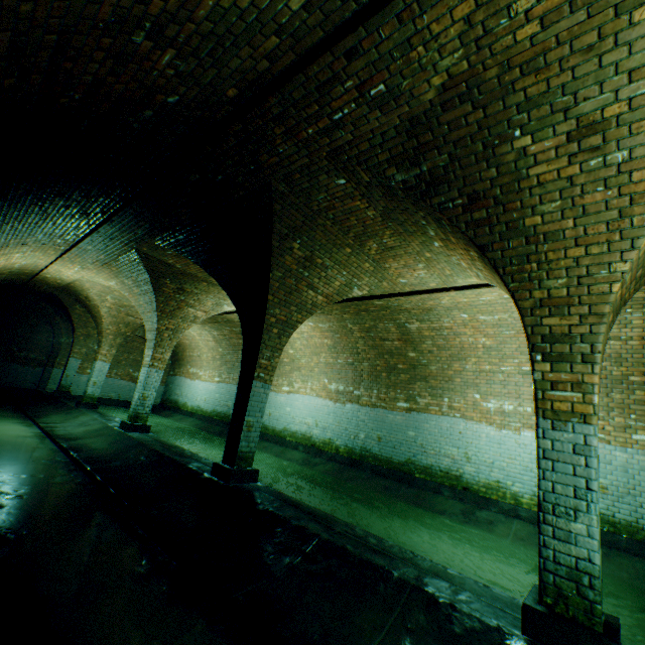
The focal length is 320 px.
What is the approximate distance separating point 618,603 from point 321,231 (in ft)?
23.6

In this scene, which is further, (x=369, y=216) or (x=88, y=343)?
(x=88, y=343)

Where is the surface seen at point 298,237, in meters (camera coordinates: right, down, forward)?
(-0.40, -1.43, 5.40)

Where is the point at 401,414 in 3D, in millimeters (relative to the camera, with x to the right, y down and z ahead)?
(2286, 2665, 9320)

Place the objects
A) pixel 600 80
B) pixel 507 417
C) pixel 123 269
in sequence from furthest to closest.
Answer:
pixel 123 269 → pixel 507 417 → pixel 600 80

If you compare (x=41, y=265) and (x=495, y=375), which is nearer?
(x=495, y=375)

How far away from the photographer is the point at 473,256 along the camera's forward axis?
169 inches

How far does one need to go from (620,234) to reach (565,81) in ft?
4.48

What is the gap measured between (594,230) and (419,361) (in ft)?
21.3

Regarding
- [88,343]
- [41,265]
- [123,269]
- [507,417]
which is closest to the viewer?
[507,417]

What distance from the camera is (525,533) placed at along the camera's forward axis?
6438 millimetres

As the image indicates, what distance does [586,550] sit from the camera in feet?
8.87

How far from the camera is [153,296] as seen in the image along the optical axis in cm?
909

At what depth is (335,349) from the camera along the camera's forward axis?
11.0 meters

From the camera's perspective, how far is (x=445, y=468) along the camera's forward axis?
26.8ft

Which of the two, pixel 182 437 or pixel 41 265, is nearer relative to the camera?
pixel 41 265

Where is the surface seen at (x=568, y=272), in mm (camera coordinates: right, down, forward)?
(2397, -485, 3137)

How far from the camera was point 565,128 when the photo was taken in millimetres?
2707

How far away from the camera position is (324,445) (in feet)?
35.2

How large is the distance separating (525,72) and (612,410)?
22.5 feet

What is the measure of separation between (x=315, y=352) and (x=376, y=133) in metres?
8.89

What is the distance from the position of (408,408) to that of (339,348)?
2995 mm

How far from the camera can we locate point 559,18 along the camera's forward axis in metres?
2.14
